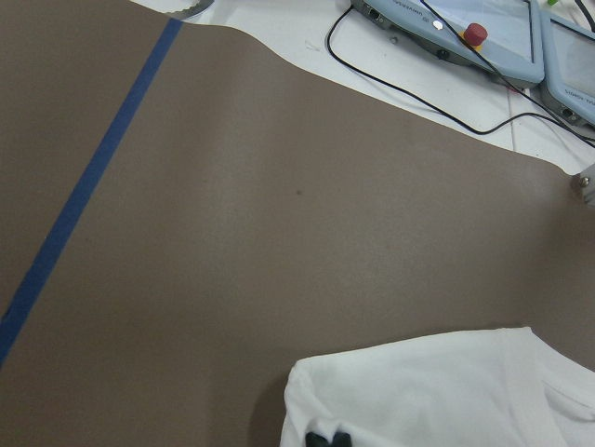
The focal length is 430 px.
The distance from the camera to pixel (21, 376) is 195 millimeters.
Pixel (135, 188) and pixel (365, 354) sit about 165 millimeters from each other.
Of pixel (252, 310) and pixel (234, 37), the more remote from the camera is pixel (234, 37).
